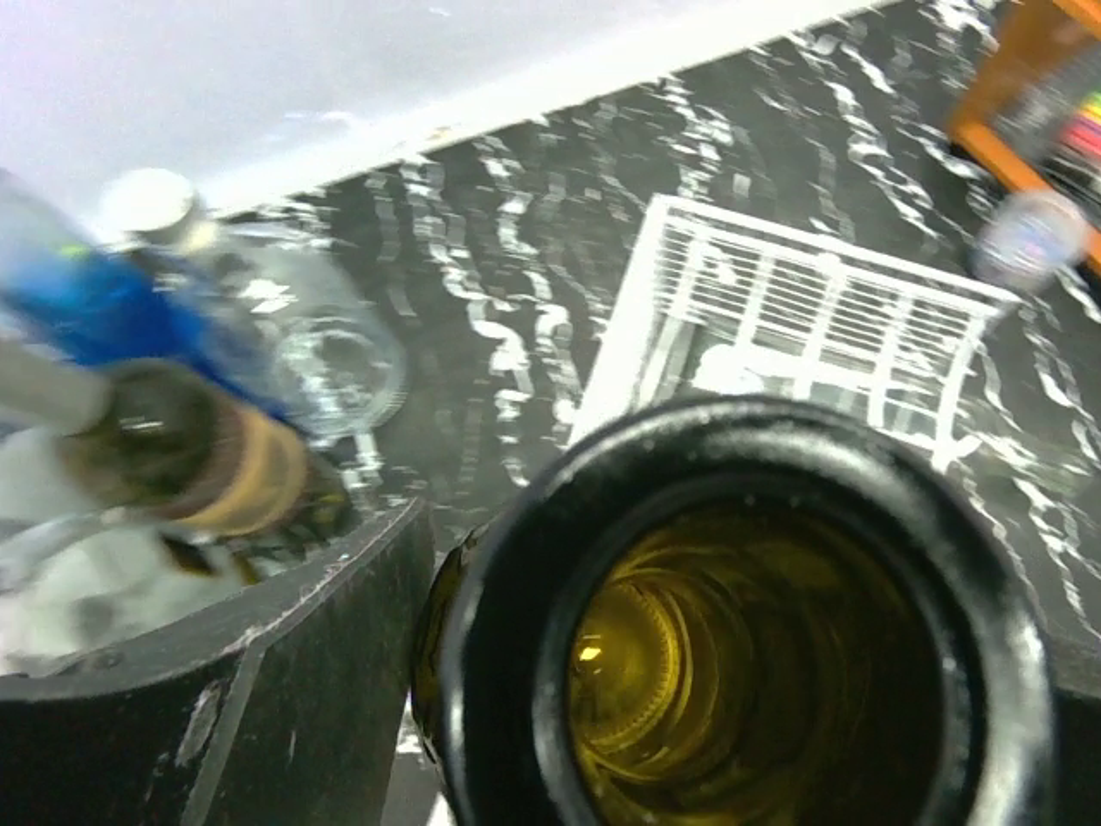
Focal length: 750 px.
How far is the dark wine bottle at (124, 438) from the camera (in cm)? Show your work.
Physical span ≈ 6.9 cm
Endpoints: (104, 504), (149, 361)
Span in pixels = √((149 − 104)² + (504 − 361)²) = 150 px
Distance from the camera = focal length × physical span / span in pixels = 750 × 6.9 / 150 = 34.5 cm
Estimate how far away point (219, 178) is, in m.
0.583
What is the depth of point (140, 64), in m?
0.484
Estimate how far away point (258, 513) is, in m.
0.410
